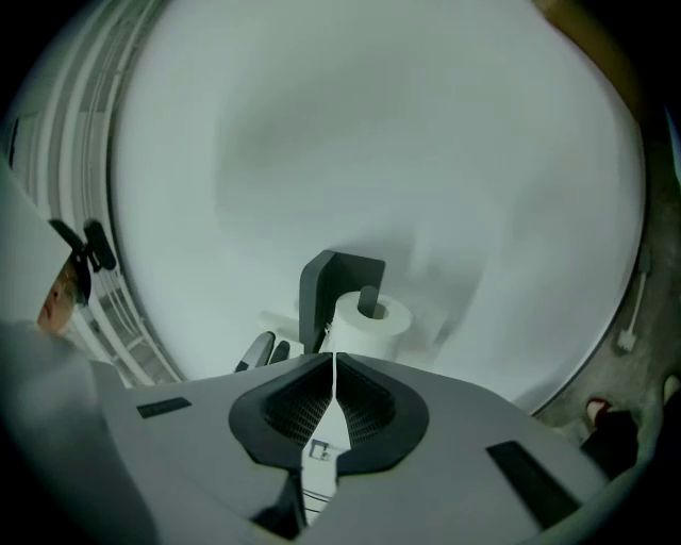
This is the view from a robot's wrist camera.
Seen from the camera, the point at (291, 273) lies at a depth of 10.6 in.
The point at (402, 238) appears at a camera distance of 8.2 in.
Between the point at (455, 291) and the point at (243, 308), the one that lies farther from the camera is the point at (243, 308).
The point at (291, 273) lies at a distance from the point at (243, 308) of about 6.8 in.
